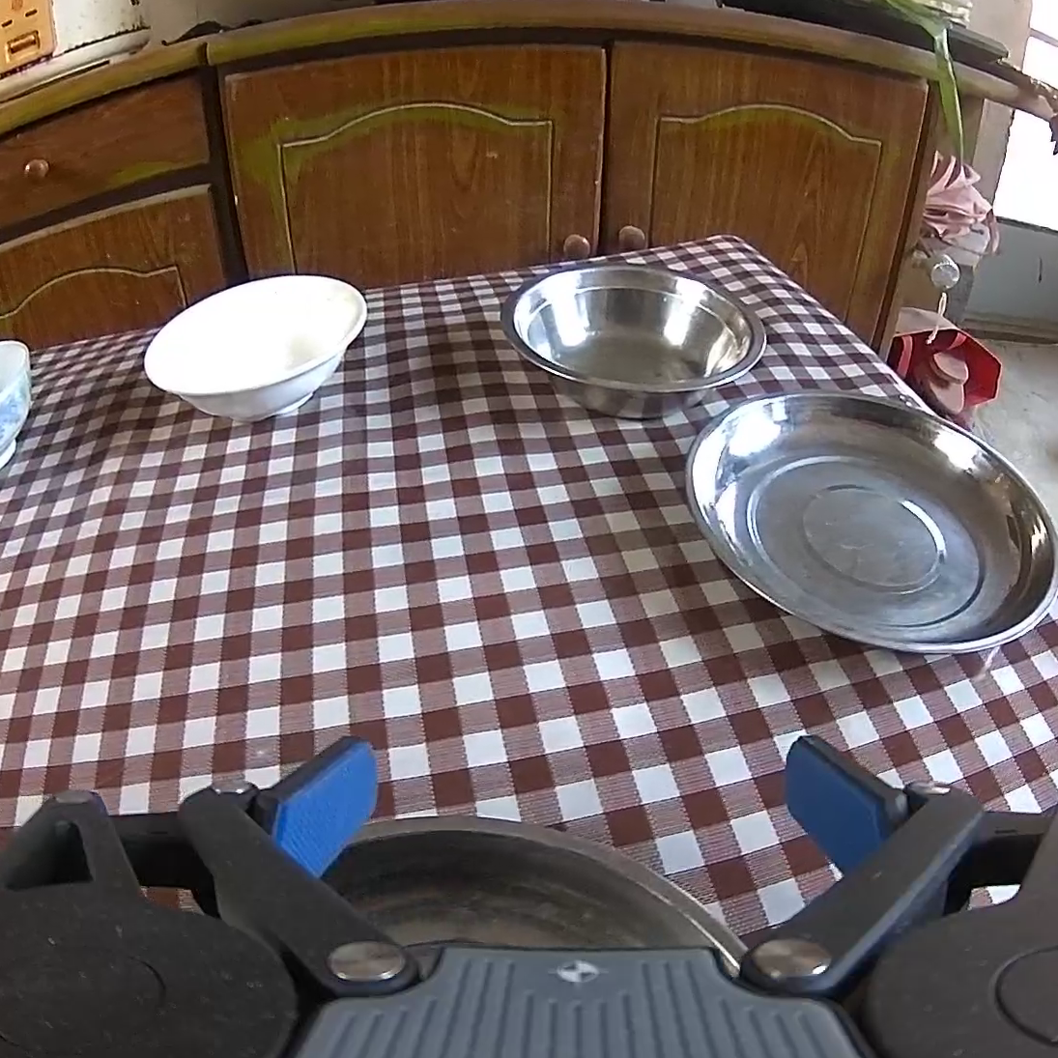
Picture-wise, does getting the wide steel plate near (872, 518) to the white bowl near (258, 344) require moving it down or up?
Up
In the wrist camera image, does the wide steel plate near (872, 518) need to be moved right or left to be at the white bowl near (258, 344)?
Left
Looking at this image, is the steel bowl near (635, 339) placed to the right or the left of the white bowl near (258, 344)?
Right
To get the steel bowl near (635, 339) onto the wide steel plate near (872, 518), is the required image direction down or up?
Down
